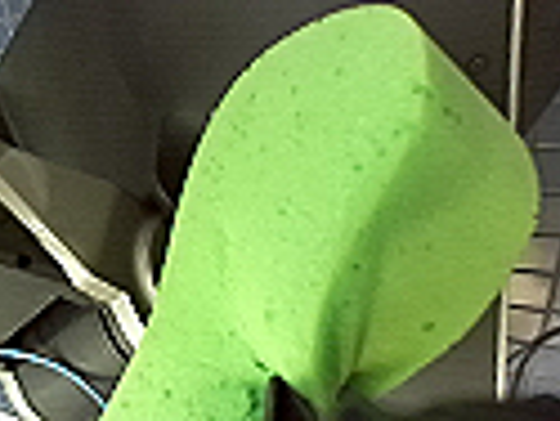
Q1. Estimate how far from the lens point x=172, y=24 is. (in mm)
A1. Somewhere near 272 millimetres.

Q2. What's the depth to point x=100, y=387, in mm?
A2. Roughly 237 millimetres.

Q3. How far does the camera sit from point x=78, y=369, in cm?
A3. Roughly 23.9 centimetres.

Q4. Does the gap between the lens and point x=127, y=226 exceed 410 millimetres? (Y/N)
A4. N

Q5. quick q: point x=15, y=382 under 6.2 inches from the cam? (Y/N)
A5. N

